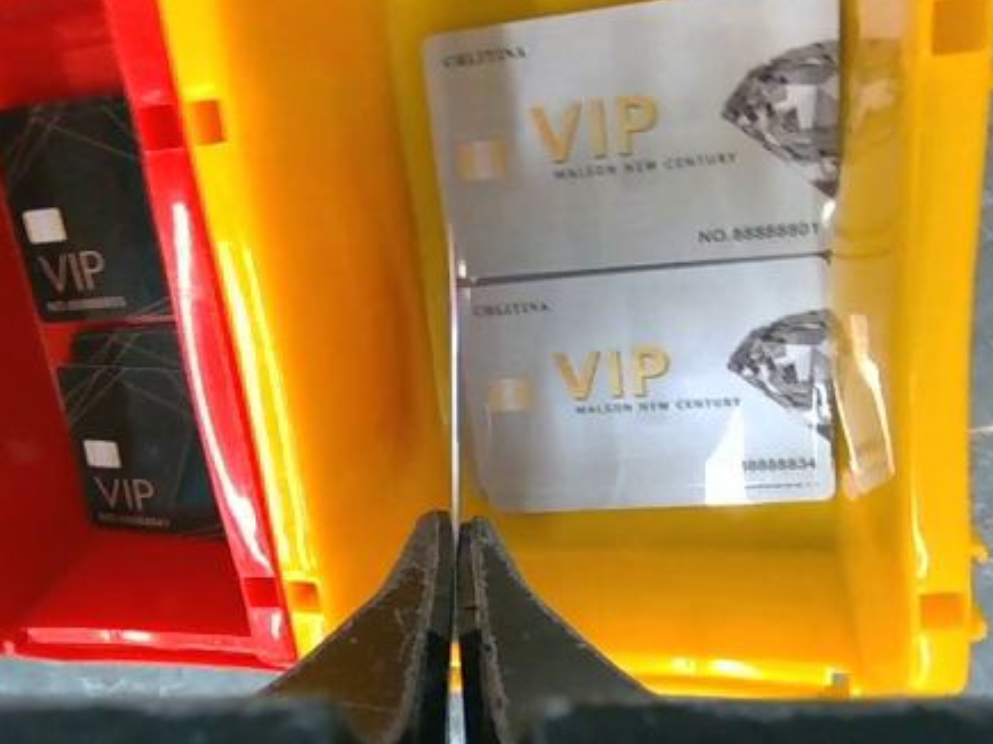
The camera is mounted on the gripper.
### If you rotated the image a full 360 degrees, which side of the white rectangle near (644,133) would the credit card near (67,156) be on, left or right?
Left.

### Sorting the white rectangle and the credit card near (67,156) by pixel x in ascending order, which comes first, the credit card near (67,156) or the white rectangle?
The credit card.

